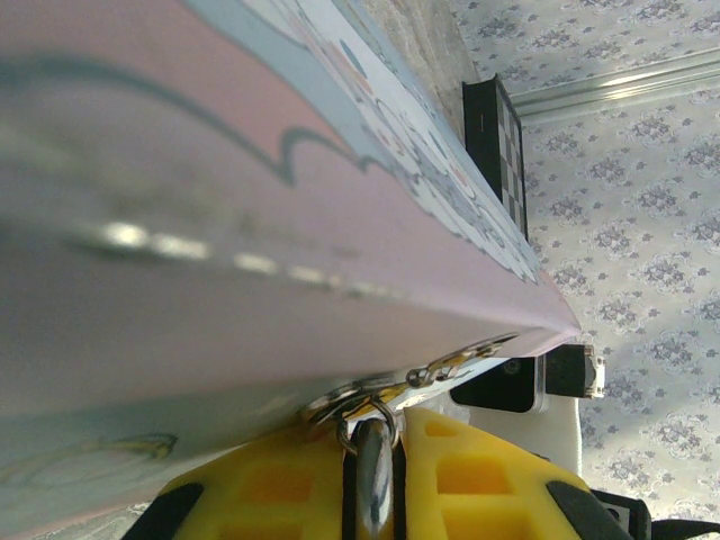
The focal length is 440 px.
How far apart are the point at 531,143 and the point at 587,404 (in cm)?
44.4

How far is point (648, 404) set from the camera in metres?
0.635

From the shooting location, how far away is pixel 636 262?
26.48 inches

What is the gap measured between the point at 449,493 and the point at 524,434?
0.149 meters

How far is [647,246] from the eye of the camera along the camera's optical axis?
0.668 meters

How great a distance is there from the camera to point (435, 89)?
0.450 meters

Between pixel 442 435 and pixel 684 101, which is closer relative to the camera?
pixel 442 435

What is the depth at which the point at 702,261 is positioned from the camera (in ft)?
2.074

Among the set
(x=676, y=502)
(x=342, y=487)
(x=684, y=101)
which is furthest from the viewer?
(x=684, y=101)

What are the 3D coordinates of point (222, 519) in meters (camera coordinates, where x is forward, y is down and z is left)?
(0.058, 0.033, 0.019)

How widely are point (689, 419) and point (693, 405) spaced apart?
0.020 meters

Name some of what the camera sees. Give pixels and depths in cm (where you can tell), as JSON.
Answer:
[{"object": "padlock", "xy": [374, 478], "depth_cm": 6.2}, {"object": "small beaded chain", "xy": [450, 365]}]

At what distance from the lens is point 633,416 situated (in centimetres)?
64.0

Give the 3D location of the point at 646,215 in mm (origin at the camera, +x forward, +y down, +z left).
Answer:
(675, -85, -434)

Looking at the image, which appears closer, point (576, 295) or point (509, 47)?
point (509, 47)

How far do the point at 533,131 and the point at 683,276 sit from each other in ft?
1.098

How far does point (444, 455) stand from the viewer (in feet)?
0.232

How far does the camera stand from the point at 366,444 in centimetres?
6.5
